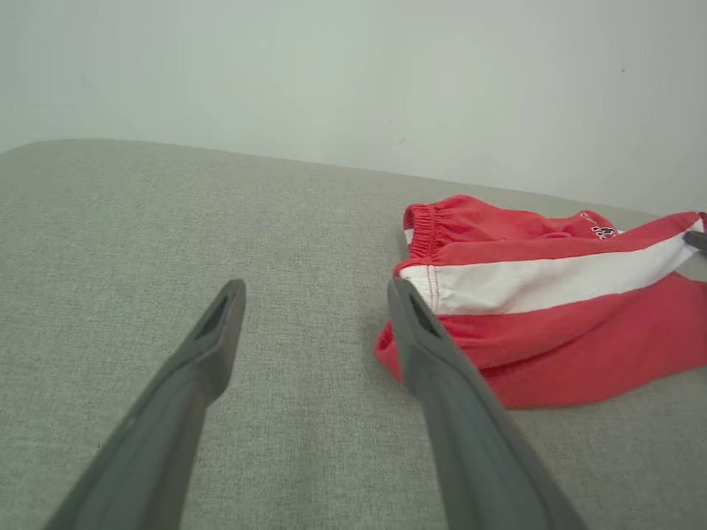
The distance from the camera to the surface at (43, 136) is 59 cm.
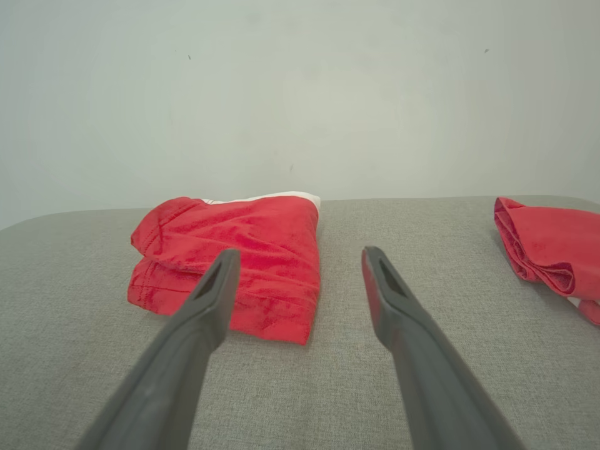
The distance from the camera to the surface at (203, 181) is 74 cm.
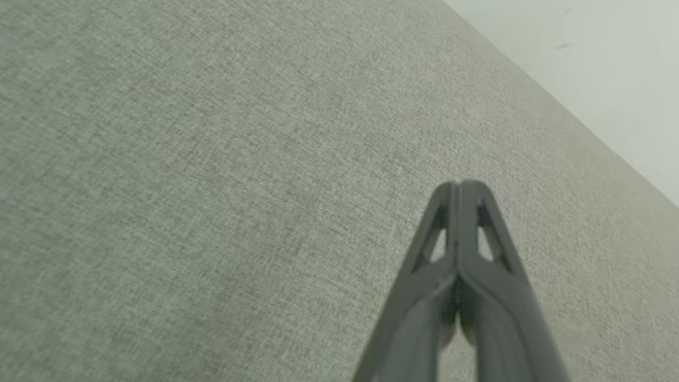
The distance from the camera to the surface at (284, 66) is 22 cm.
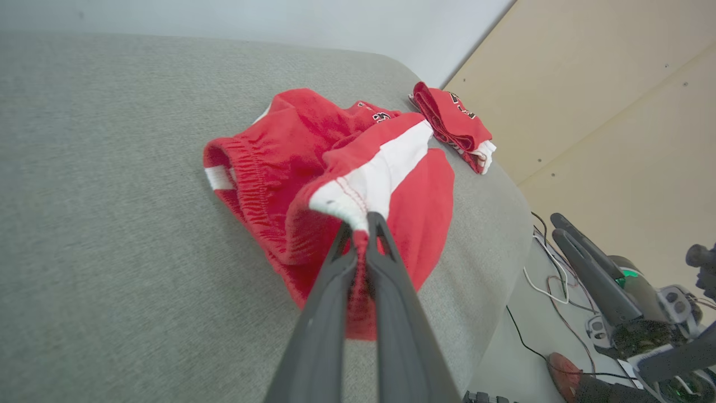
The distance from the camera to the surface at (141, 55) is 24 cm.
